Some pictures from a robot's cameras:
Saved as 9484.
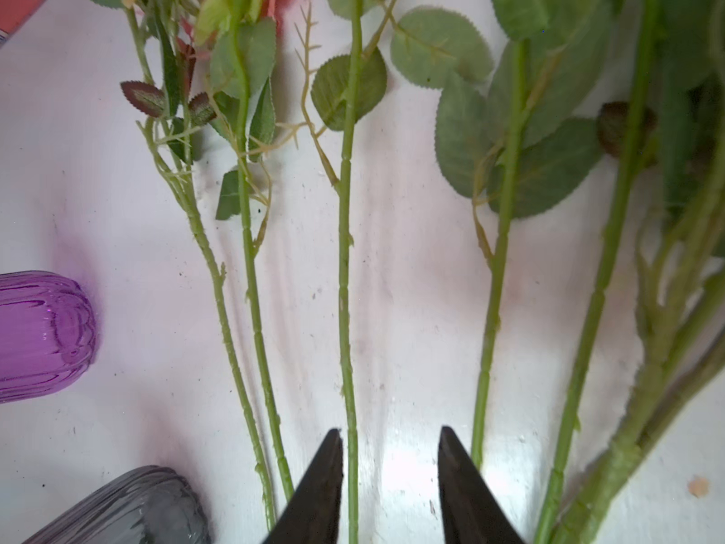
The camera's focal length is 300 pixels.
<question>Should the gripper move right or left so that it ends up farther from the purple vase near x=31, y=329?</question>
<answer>Right</answer>
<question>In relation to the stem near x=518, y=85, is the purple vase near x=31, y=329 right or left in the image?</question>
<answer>Left</answer>
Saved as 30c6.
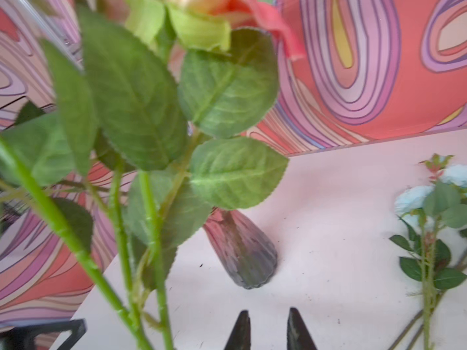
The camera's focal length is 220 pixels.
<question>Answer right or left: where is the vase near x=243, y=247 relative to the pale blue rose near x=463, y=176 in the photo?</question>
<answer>Left</answer>
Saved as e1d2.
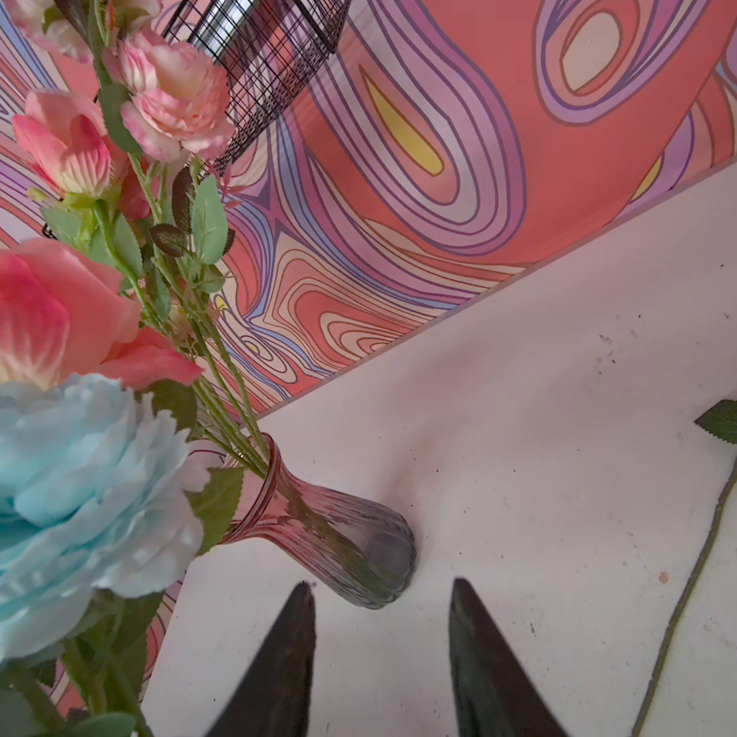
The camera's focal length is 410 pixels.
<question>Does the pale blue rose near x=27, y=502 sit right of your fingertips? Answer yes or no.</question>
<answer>No</answer>
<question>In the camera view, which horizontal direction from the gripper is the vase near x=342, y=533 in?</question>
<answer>Left</answer>
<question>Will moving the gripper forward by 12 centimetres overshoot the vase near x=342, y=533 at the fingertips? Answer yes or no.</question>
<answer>No</answer>
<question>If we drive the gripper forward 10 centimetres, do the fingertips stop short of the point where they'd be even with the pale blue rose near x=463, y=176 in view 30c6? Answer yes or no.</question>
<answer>Yes</answer>
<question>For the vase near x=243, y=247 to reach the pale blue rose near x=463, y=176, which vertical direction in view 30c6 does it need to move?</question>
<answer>Up</answer>
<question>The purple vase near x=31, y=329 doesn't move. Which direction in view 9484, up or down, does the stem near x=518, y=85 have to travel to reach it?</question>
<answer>Down</answer>
